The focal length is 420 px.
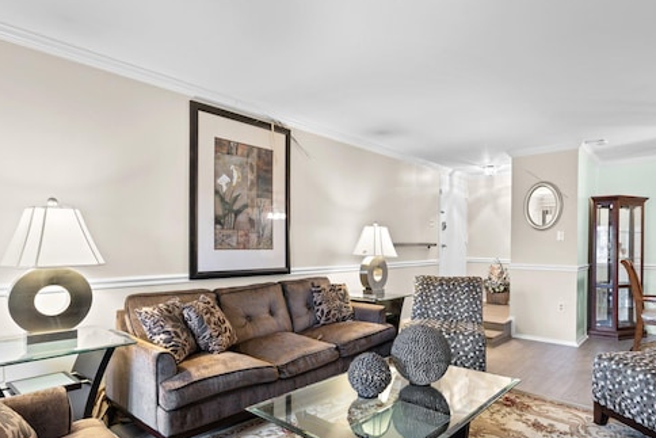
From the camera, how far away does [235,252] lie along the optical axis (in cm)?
357

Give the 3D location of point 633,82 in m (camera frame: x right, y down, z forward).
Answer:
(2.20, -0.98, 3.01)

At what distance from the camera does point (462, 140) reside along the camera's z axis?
4835mm

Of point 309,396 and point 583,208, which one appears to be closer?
point 309,396

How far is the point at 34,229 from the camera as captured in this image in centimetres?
227

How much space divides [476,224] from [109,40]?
20.4 ft

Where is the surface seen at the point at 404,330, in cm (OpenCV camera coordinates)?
(41, 60, 225)

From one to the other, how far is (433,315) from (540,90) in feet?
6.92

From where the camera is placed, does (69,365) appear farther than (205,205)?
No

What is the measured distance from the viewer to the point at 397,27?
2324 millimetres

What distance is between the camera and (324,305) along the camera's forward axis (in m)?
3.71

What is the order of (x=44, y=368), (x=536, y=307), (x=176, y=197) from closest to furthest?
(x=44, y=368) → (x=176, y=197) → (x=536, y=307)

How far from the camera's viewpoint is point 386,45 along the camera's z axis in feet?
8.33

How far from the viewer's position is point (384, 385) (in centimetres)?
205

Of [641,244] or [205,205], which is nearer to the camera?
[205,205]

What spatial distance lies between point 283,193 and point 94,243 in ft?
5.67

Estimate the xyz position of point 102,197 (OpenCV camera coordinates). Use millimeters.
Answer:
(-1481, -140, 2828)

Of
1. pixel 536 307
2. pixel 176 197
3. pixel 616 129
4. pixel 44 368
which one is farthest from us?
pixel 536 307

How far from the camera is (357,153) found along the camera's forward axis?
486 cm

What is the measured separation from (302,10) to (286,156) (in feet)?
6.33

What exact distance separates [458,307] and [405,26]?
2.51 m

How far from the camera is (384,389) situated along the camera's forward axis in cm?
212

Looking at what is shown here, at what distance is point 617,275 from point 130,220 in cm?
555
